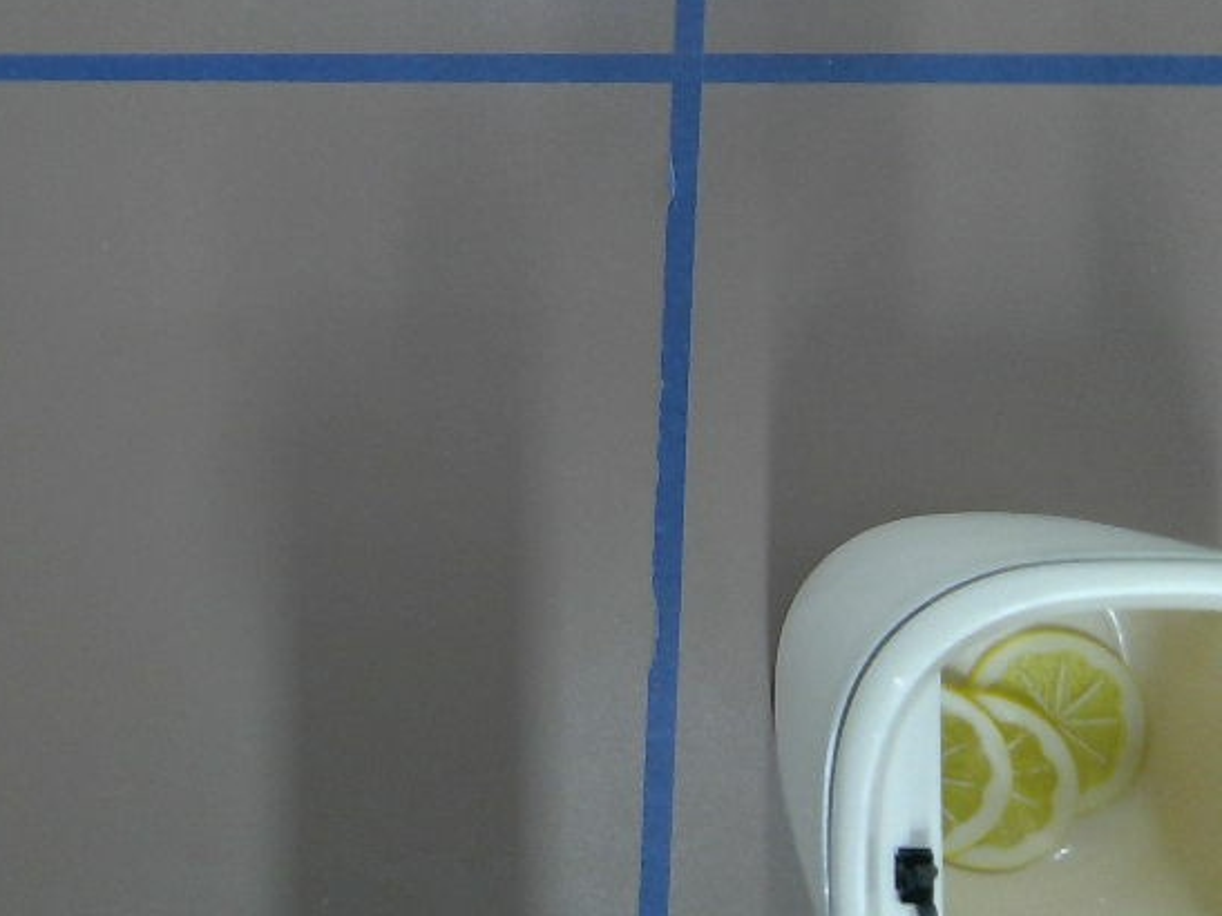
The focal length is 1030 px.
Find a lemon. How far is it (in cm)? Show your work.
Pixel: (977, 780)
Endpoints: (976, 707), (976, 841)
Span in the image = 841 - 707 = 134 px
Real span ≈ 4.3 cm
Depth = focal length × real span / span in the image = 1030 × 4.3 / 134 = 33.1 cm
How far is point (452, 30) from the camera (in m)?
0.368
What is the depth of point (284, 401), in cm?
37.4
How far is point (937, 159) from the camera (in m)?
0.349
